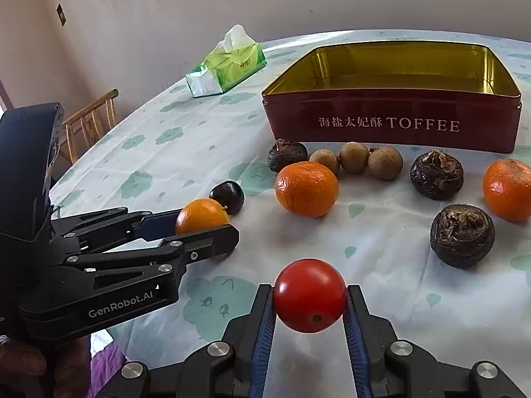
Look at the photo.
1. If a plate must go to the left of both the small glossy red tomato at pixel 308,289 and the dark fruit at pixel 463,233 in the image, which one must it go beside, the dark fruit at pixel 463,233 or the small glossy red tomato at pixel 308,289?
The small glossy red tomato
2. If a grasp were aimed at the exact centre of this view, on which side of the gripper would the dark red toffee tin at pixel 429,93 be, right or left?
Right
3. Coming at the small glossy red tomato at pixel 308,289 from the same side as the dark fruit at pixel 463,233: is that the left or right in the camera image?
Right
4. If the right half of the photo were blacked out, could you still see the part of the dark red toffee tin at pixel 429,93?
No
